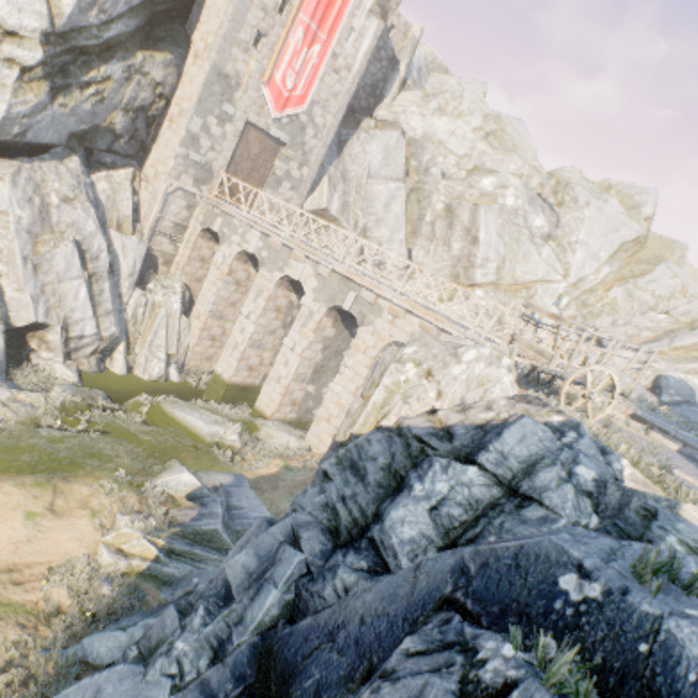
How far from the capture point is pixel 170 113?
83.7 feet

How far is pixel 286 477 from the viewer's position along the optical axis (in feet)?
61.8

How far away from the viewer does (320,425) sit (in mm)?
22125

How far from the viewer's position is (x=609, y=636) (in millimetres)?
3977

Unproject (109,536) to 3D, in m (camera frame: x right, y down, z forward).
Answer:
(-5.54, 4.31, 12.62)

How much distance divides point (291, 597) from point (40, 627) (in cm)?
603

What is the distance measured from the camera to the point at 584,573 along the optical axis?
4.52 m

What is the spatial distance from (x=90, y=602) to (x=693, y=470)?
12.9m

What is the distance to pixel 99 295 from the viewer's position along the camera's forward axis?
22551 millimetres

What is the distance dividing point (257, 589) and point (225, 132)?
930 inches

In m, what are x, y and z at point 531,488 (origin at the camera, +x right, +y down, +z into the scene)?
(2.13, 1.66, 7.24)

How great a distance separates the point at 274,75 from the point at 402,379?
2191cm

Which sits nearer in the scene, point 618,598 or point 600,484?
point 618,598

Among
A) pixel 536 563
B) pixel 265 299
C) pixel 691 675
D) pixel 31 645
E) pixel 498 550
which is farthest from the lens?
pixel 265 299

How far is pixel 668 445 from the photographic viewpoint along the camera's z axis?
50.4ft

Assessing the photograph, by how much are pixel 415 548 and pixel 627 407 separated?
1646cm

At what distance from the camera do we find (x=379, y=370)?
11505mm

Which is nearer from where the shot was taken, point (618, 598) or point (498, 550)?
point (618, 598)

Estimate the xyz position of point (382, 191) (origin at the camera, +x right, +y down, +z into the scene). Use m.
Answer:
(1.92, -9.85, 36.10)

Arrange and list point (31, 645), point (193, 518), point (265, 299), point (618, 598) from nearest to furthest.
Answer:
point (618, 598) → point (31, 645) → point (193, 518) → point (265, 299)

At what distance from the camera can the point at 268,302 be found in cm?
2452

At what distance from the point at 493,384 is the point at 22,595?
32.2ft

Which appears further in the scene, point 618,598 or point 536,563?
point 536,563
